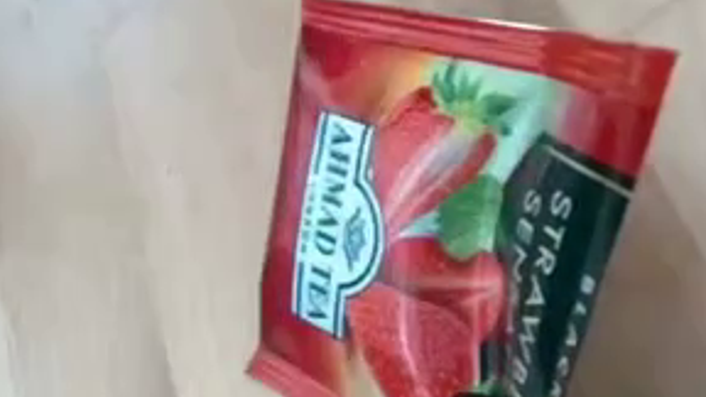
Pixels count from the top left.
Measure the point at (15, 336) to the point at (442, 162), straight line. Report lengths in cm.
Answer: about 11.5 cm
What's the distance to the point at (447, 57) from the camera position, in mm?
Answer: about 106 mm
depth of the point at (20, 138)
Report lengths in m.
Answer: about 0.194 m
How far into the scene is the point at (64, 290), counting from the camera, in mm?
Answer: about 171 mm
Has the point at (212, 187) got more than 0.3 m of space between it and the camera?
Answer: nope
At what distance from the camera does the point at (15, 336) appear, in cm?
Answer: about 17.6 cm
